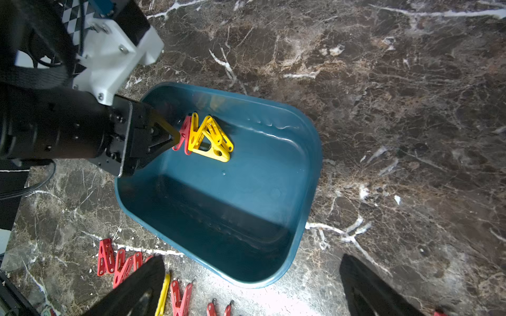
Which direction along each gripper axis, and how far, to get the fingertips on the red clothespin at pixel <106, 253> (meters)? left: 0.248m, down: 0.178m and forward: 0.141m
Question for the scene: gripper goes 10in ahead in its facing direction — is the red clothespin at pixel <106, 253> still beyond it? nope
